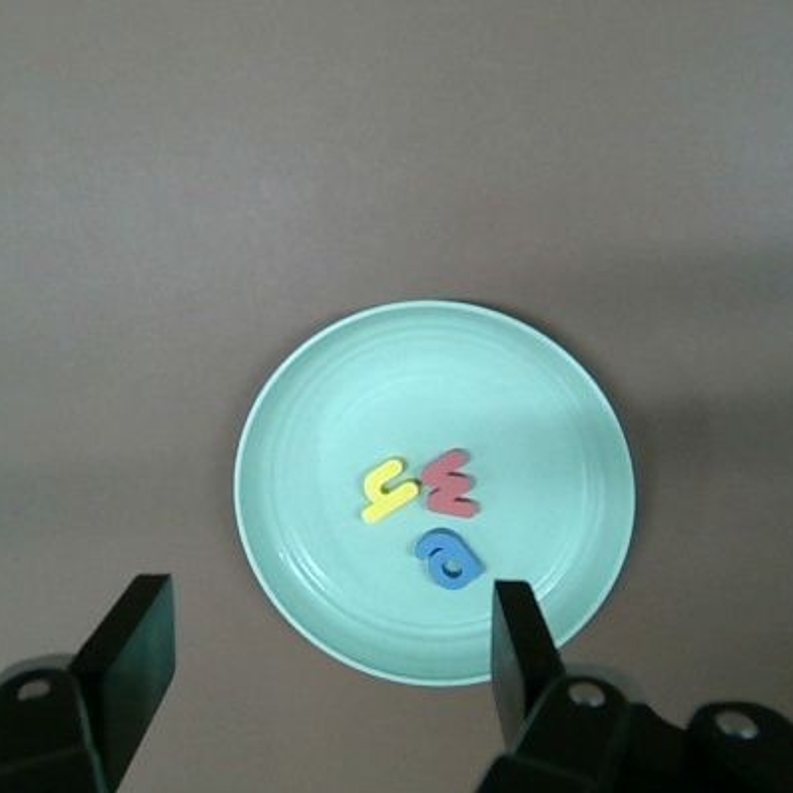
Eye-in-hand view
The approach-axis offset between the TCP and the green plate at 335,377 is 0.243 m.
